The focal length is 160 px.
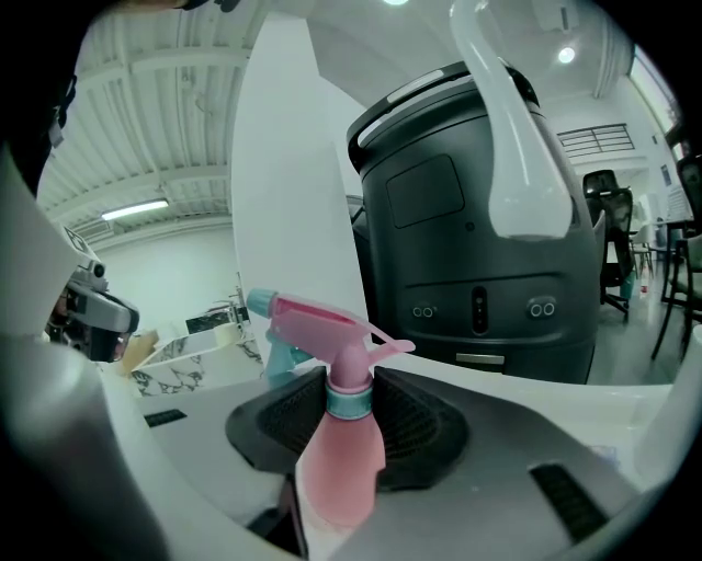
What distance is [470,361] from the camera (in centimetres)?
28.1

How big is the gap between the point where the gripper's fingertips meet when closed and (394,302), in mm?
312

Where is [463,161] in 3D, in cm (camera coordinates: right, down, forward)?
(20.5, -22.7, 22.9)

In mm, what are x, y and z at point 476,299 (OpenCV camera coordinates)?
(232, 29, 266)

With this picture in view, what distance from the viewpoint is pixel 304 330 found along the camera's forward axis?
0.088 m

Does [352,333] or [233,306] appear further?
[233,306]

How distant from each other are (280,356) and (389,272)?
33.9 centimetres

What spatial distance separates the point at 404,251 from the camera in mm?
355

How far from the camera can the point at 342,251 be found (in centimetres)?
35.5

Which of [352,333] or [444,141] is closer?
[352,333]

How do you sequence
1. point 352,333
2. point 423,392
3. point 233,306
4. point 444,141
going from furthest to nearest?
point 233,306 > point 444,141 > point 352,333 > point 423,392

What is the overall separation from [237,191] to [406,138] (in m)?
0.364

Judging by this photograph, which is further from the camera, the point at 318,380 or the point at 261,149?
the point at 261,149

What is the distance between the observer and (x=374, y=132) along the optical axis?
33.9cm

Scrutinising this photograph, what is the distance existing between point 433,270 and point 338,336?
0.293 meters

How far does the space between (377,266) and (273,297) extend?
352 millimetres

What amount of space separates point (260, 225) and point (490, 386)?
0.415 metres

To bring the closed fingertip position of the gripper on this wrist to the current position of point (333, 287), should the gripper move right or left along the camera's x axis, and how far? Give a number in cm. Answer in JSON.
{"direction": "left", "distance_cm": 3.0}

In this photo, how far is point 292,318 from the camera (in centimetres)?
8.8

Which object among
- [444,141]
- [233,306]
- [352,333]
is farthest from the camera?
[233,306]

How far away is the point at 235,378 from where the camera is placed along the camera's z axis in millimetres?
432

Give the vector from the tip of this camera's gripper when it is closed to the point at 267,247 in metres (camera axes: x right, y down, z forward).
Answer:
(-0.142, -0.119, 0.163)

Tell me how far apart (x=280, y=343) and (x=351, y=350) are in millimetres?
43

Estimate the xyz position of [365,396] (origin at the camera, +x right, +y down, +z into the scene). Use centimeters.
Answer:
(0.8, 6.5, 8.5)

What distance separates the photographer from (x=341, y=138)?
36.5 cm

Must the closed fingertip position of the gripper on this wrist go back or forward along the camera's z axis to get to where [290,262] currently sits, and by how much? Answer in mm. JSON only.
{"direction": "forward", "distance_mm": 185}

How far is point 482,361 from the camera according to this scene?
264 millimetres
